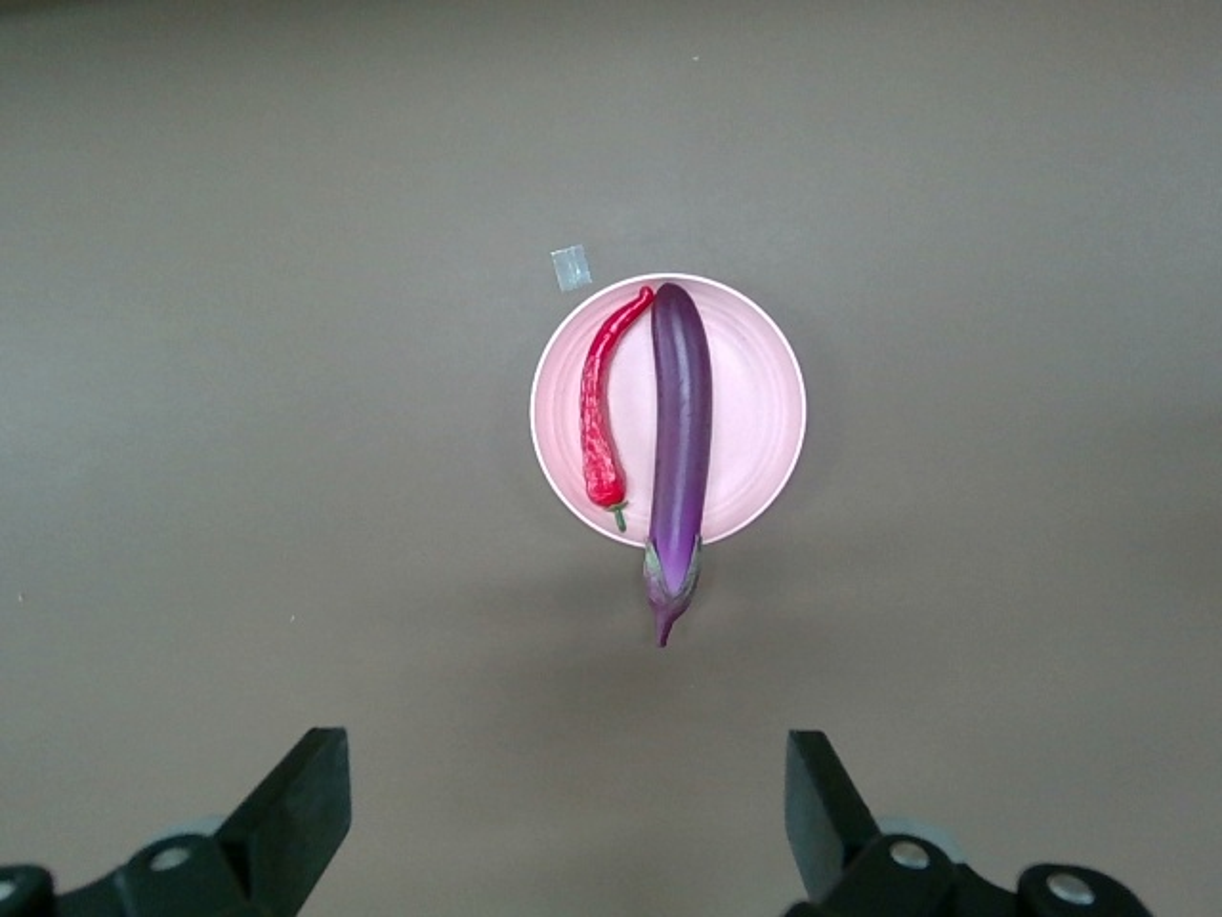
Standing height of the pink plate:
0.02 m.
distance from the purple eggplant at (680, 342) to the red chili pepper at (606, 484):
0.11 m.
